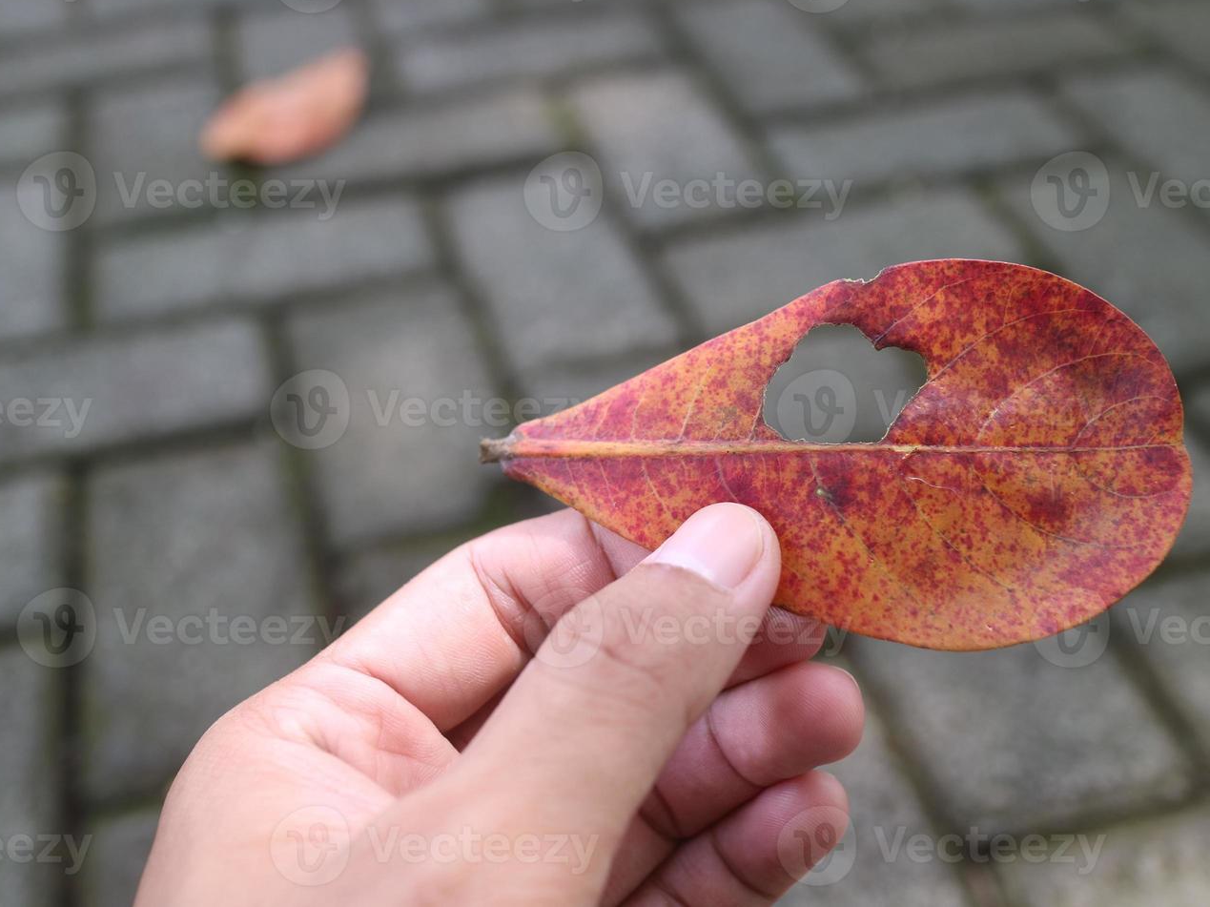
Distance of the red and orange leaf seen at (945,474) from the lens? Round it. About 9 inches.
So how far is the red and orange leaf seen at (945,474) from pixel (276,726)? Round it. About 5 inches.
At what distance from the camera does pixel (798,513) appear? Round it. About 9 inches.
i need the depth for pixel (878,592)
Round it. About 9 inches.
